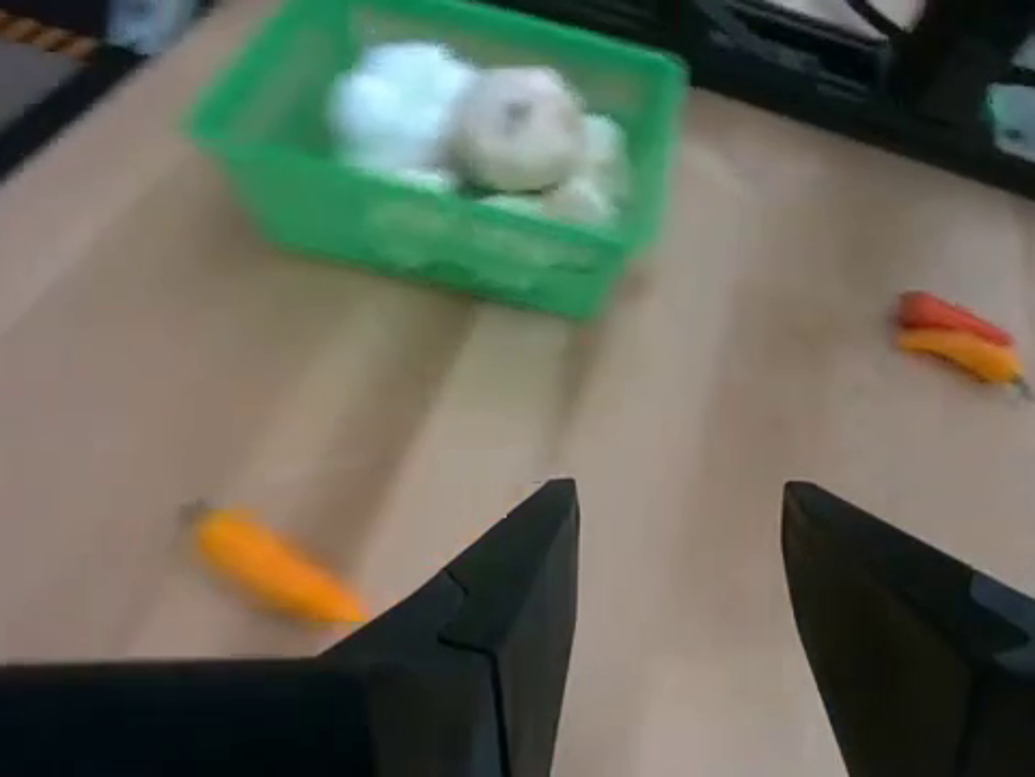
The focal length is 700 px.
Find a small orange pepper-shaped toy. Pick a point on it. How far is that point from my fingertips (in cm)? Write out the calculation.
Where the fingertips would meet: pixel (682, 510), depth ≈ 10.9 cm
Small orange pepper-shaped toy: pixel (244, 549), depth ≈ 19.1 cm
Forward = object depth - fingertip depth = 19.1 - 10.9 = 8.2 cm
Right of the fingertips ≈ -11.2 cm
Down from the fingertips ≈ 2.5 cm
Distance = √(forward² + right² + down²) = √(8.2² + (-11.2)² + 2.5²) = 14.1 cm
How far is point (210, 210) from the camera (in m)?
0.268
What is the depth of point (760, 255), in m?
0.314
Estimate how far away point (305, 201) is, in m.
0.237
